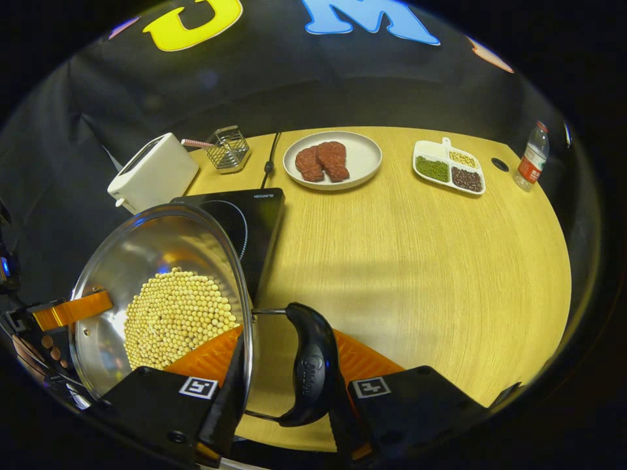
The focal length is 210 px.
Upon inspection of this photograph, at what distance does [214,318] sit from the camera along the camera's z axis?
0.527 ft

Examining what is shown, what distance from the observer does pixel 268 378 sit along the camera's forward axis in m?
0.206

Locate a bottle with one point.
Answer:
(531, 163)

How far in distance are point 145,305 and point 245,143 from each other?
0.475 meters

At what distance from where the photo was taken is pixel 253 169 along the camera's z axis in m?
0.459

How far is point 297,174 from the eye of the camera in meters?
0.403

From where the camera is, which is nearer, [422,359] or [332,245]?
[422,359]

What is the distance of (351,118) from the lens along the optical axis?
0.491 metres

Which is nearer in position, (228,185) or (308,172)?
(308,172)

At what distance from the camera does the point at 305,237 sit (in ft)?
1.094

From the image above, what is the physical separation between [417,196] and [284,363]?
363 millimetres

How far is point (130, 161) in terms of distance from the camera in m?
0.342

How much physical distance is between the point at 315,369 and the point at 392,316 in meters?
0.194

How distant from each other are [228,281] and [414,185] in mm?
358

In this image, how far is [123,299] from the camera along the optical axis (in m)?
0.172

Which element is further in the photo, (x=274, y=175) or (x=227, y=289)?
(x=274, y=175)

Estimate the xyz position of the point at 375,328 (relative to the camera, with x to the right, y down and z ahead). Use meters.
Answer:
(0.083, 0.133, 0.234)

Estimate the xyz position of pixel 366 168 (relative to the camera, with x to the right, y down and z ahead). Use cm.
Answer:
(10.9, -15.2, 39.5)
